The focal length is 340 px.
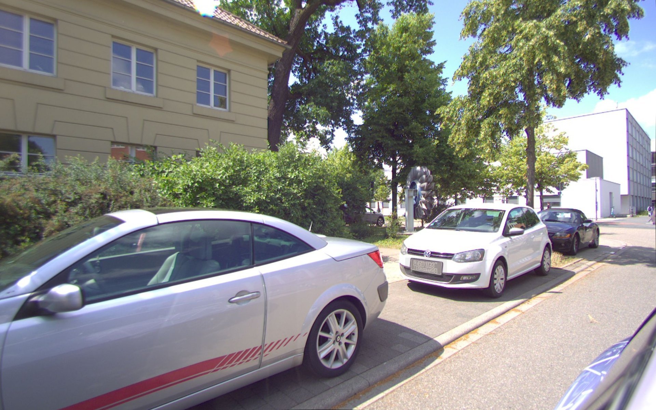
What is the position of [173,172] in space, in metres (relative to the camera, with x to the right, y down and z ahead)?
(-3.89, -0.71, 8.79)

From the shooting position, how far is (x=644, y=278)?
667 cm

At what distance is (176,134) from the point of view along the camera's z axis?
11.5m

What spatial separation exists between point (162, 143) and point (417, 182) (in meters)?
10.8

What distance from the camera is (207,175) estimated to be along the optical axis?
286 inches

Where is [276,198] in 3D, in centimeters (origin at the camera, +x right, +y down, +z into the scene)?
(-105, -5, 751)

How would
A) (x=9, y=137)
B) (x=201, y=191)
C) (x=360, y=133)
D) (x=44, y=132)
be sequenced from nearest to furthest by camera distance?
1. (x=201, y=191)
2. (x=44, y=132)
3. (x=9, y=137)
4. (x=360, y=133)

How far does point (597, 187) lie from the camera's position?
1534 inches

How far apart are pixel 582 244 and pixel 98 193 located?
12178 mm

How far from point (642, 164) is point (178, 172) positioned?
79826mm

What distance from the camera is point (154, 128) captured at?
11.1 m

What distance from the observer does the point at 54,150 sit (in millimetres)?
9494

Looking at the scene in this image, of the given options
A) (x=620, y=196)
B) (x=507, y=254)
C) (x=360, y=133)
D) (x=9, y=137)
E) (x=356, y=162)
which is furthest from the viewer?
(x=620, y=196)

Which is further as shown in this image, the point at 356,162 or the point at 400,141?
the point at 356,162

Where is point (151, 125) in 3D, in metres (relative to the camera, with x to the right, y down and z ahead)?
(-5.59, -2.36, 11.03)

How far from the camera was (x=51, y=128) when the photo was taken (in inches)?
367

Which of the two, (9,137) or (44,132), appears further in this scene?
(9,137)

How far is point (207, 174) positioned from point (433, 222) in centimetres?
479

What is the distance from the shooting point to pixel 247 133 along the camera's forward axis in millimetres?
13332

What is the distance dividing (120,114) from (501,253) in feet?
35.8

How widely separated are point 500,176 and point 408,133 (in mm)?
10727

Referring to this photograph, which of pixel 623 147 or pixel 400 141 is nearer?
pixel 400 141

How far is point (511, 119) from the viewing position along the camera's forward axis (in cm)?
854
